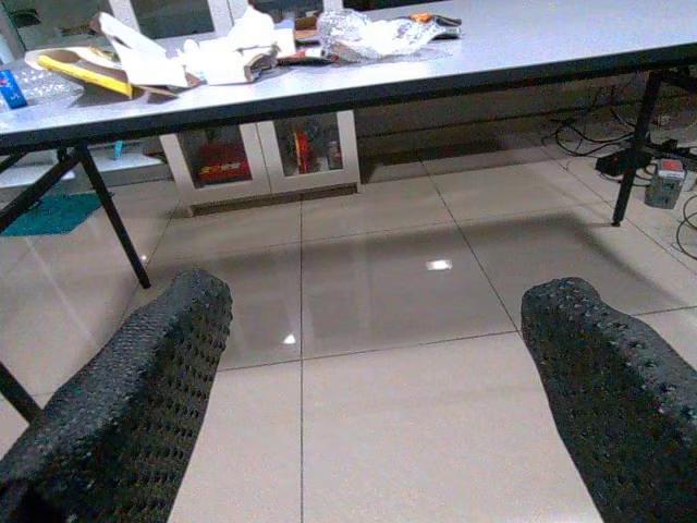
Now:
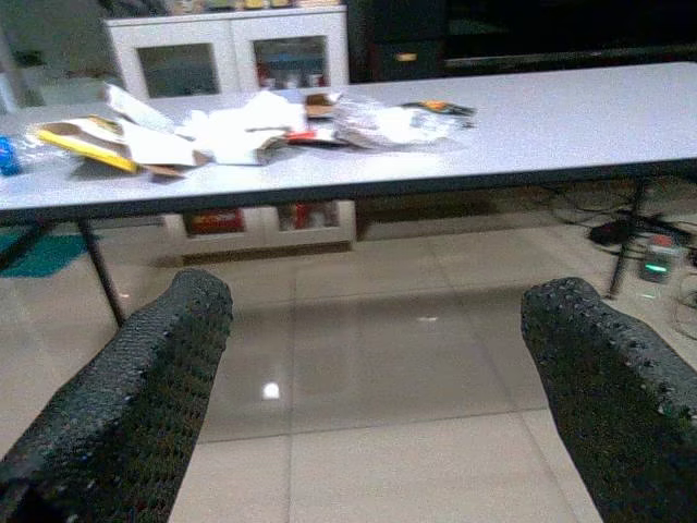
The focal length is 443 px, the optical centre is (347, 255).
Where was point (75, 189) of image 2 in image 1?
[77, 113]
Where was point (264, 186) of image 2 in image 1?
[254, 98]
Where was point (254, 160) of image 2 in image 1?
[243, 78]
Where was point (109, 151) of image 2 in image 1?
[106, 77]
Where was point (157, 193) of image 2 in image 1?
[153, 111]
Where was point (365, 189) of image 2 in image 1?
[352, 94]
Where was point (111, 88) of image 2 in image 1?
[102, 15]
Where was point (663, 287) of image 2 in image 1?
[668, 211]
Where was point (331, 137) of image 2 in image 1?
[318, 55]
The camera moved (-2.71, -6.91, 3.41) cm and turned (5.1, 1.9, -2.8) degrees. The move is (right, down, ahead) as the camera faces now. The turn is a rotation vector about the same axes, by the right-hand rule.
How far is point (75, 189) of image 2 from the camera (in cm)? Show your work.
In image 1: (77, 113)
Lens distortion: small
With the camera's turn undone = (77, 113) rotated by (-5.1, -1.9, 2.8) degrees = (70, 140)
Parallax in y = 140 - 189 = -49 px
Pixels from centre = 140 - 255 = -115 px
Depth = (focal length × move down - pixels from centre × move ahead) / parallax = (443 × (-6.91) - (-115) × 3.41) / (-49) = (-3061.13 - (-392.15)) / (-49) = -2668.98 / (-49) = 54.5 cm
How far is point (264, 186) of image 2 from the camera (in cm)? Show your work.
In image 1: (254, 98)
Lens distortion: small
With the camera's turn undone = (254, 98) rotated by (-5.1, -1.9, 2.8) degrees = (248, 136)
Parallax in y = 136 - 186 = -50 px
Pixels from centre = 136 - 255 = -119 px
Depth = (focal length × move down - pixels from centre × move ahead) / parallax = (443 × (-6.91) - (-119) × 3.41) / (-50) = (-3061.13 - (-405.79)) / (-50) = -2655.34 / (-50) = 53.1 cm
